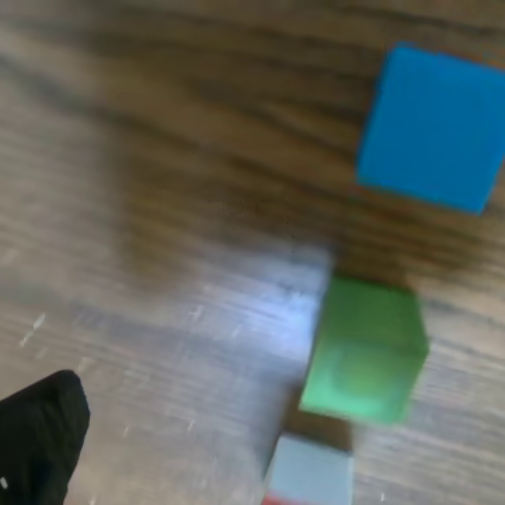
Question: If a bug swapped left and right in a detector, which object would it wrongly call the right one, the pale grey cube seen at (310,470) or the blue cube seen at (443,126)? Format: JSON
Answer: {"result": "the pale grey cube"}

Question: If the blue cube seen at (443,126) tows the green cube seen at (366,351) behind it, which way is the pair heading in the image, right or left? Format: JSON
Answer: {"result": "right"}

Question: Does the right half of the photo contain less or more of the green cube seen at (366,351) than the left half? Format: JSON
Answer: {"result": "more"}

